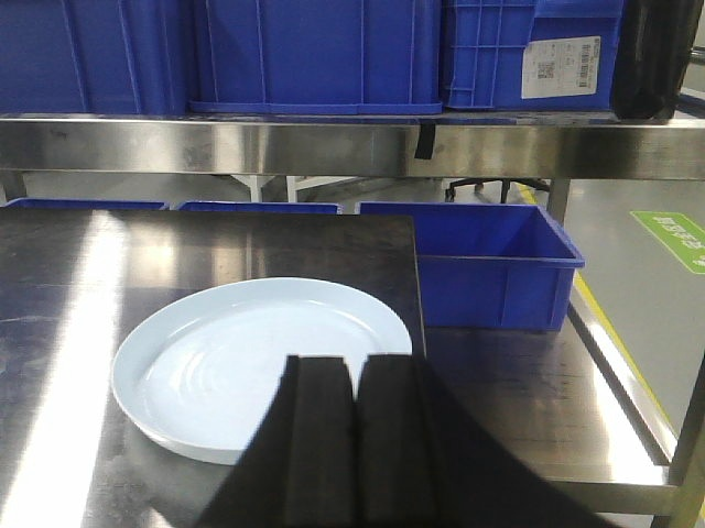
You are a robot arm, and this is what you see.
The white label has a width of 4 in.
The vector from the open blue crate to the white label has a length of 18 in.
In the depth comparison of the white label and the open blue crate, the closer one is the white label.
